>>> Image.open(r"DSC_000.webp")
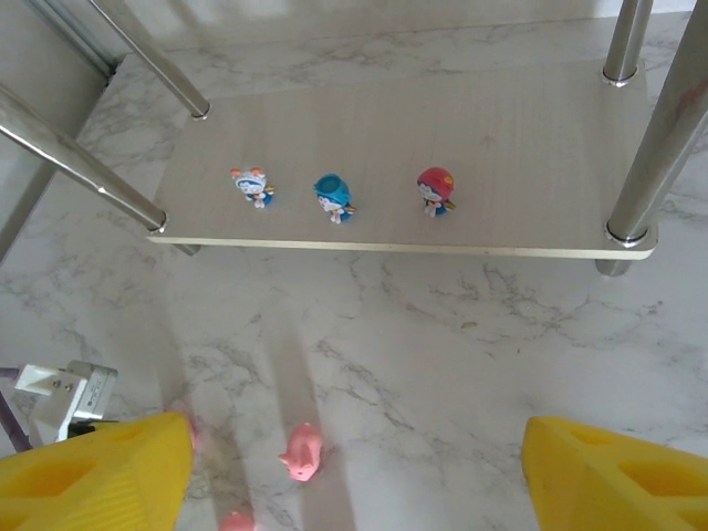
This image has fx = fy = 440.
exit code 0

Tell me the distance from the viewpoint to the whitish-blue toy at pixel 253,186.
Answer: roughly 42.2 cm
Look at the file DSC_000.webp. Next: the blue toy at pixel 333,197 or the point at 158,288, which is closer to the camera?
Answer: the blue toy at pixel 333,197
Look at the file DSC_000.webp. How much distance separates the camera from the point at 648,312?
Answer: roughly 36.1 cm
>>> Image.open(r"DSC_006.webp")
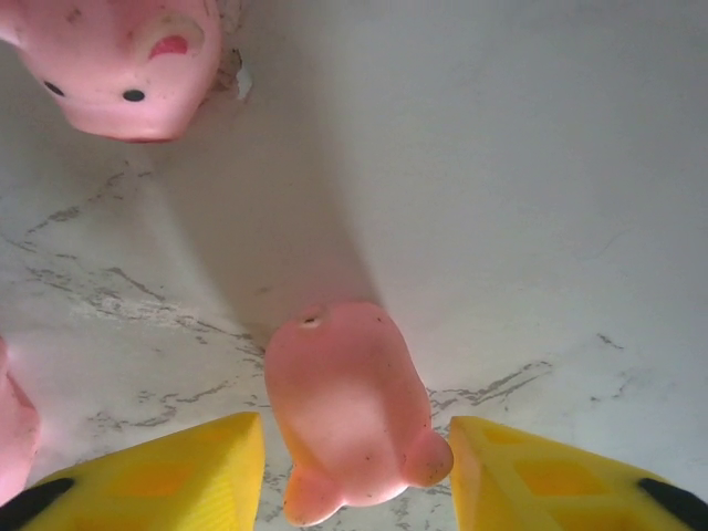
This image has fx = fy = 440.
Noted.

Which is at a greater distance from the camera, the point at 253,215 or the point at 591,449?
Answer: the point at 591,449
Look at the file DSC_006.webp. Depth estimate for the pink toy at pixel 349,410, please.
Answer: roughly 8.5 cm
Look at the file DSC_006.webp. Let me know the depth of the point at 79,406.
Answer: roughly 10.2 cm
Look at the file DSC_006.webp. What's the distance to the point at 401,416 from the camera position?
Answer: roughly 8.7 cm
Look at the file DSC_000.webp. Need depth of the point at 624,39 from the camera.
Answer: roughly 35.0 cm
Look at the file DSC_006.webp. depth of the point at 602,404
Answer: roughly 11.0 cm
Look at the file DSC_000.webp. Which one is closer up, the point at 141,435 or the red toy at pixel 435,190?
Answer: the point at 141,435
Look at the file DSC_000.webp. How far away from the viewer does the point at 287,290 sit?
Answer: roughly 47.9 cm
